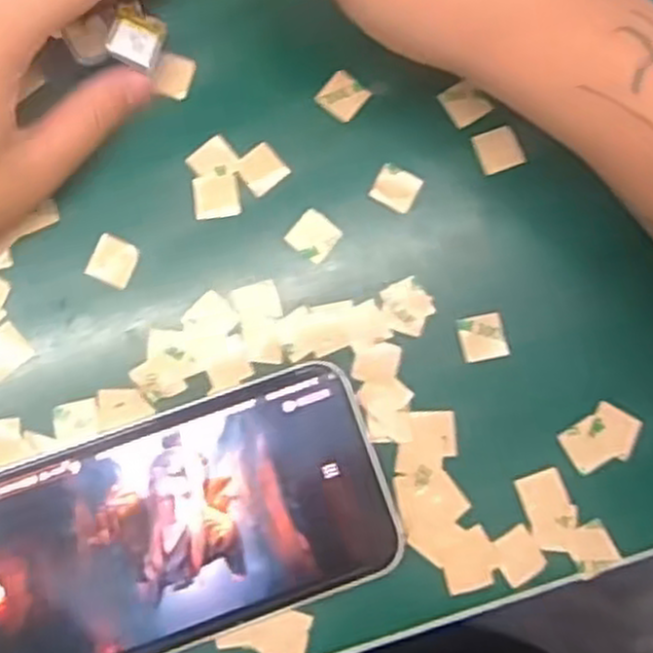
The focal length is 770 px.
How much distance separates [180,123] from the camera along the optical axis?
0.274 meters

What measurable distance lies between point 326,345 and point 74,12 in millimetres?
141

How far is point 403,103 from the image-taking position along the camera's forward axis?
29.0 cm

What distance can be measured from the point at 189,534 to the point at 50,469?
1.97 inches

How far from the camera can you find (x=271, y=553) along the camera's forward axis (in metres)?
0.266

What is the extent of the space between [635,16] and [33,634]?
0.267m

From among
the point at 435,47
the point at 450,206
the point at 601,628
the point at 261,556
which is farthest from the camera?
the point at 601,628

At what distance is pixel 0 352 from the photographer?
258mm

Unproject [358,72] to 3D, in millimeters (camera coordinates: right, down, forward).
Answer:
(12, -96, 288)

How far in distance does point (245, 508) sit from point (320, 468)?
28mm

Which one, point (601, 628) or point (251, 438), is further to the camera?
point (601, 628)

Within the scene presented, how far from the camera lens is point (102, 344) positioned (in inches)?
10.45

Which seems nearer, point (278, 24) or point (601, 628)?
point (278, 24)

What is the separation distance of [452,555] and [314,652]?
0.181ft

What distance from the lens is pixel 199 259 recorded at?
27.3 cm

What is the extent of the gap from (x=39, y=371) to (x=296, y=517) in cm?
9.9

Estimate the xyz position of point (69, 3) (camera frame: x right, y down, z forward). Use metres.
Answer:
(-0.080, -0.100, 0.221)

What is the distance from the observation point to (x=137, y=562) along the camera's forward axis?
0.257 m

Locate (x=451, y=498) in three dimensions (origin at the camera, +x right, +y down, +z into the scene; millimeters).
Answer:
(40, 56, 285)

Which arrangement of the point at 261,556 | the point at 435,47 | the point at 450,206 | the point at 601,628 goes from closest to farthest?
1. the point at 435,47
2. the point at 261,556
3. the point at 450,206
4. the point at 601,628

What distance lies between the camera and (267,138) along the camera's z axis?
0.279 metres

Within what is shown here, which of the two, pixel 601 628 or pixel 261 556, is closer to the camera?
pixel 261 556

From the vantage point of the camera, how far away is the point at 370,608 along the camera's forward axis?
0.279 metres
